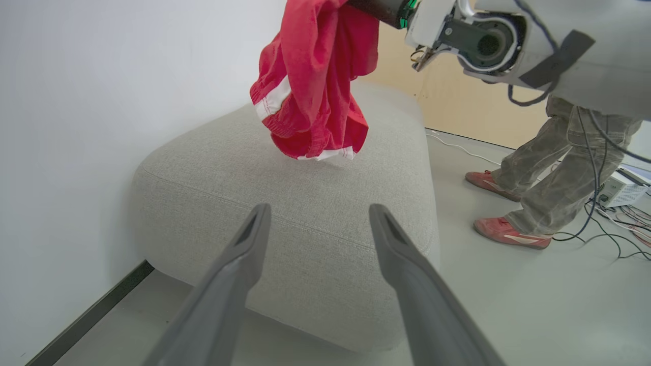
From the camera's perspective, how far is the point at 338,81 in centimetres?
27.8

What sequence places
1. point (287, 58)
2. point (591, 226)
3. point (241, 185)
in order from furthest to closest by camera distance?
1. point (591, 226)
2. point (241, 185)
3. point (287, 58)

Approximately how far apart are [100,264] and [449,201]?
3.871 ft

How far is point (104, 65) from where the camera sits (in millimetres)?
383

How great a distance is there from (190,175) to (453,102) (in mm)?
1721

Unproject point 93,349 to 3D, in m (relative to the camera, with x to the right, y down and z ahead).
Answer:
(-0.454, 0.340, 0.456)

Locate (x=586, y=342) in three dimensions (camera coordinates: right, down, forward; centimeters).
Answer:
(69.5, 44.4, 61.4)

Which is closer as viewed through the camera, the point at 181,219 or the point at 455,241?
the point at 181,219

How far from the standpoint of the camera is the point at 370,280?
0.352m

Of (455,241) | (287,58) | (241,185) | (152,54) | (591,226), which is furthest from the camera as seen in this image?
(591,226)

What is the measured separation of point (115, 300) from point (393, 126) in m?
0.784

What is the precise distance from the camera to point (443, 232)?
909 millimetres

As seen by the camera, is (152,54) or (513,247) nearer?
(152,54)

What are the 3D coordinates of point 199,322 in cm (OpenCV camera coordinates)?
(-3.0, 3.4, 5.7)

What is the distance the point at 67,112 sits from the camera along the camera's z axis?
0.356 meters

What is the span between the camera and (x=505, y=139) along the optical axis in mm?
1704

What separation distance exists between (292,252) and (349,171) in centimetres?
16.8

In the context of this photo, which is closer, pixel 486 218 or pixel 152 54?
pixel 152 54

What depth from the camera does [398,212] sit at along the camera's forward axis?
38.6 centimetres

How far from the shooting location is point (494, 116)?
5.389 ft

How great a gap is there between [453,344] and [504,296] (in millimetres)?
890

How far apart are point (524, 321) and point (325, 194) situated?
70.3 centimetres

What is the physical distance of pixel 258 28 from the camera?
0.725m
